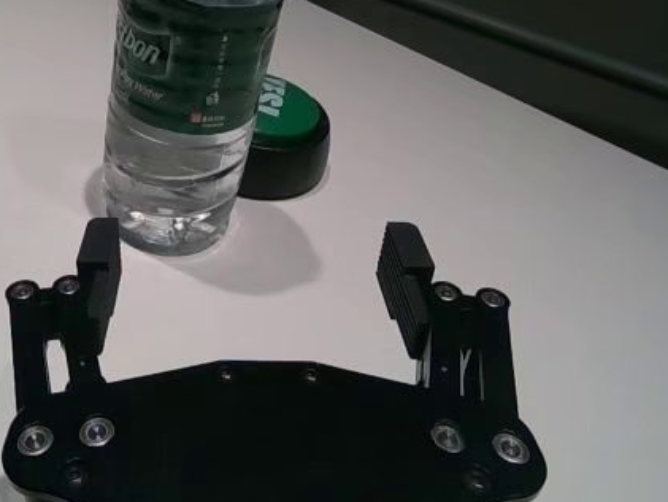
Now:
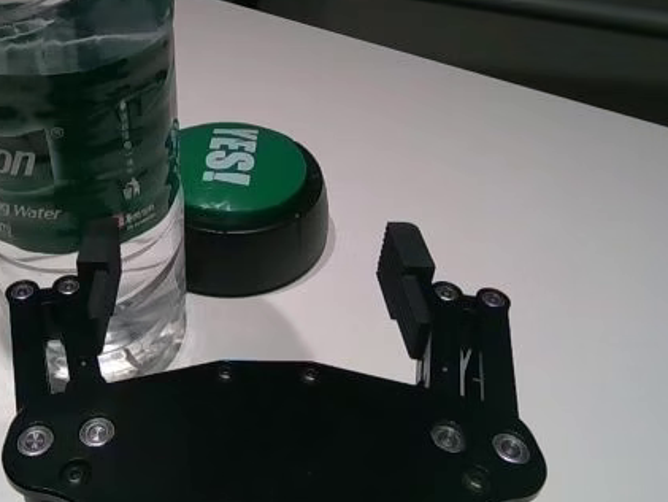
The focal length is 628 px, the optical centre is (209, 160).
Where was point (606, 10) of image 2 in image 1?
[565, 58]
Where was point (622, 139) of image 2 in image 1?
[546, 150]
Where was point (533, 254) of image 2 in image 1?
[463, 209]
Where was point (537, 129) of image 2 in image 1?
[486, 131]
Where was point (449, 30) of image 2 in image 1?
[435, 51]
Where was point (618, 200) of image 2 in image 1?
[531, 189]
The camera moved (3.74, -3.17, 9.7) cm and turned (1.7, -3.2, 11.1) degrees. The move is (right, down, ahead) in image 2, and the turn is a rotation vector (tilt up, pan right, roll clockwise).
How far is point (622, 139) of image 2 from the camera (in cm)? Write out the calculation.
Match in image 1: (546, 150)
Lens distortion: small
Without the rotation = (546, 150) rotated by (-1.7, 3.2, -11.1) degrees = (585, 98)
Shift in y = 98 - 139 = -41 px
Pixels from centre = 98 - 160 = -62 px
Depth = (focal length * move down - pixels from centre * move ahead) / shift = (628 * (-3.17) - (-62) * 9.7) / (-41) = (-1990.76 - (-601.4)) / (-41) = -1389.36 / (-41) = 33.9 cm
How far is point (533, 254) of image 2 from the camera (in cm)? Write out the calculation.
Match in image 1: (463, 209)
Lens distortion: small
Without the rotation = (463, 209) rotated by (-1.7, 3.2, -11.1) degrees = (512, 174)
Shift in y = 174 - 254 = -80 px
Pixels from centre = 174 - 160 = 14 px
Depth = (focal length * move down - pixels from centre * move ahead) / shift = (628 * (-3.17) - 14 * 9.7) / (-80) = (-1990.76 - 135.8) / (-80) = -2126.56 / (-80) = 26.6 cm
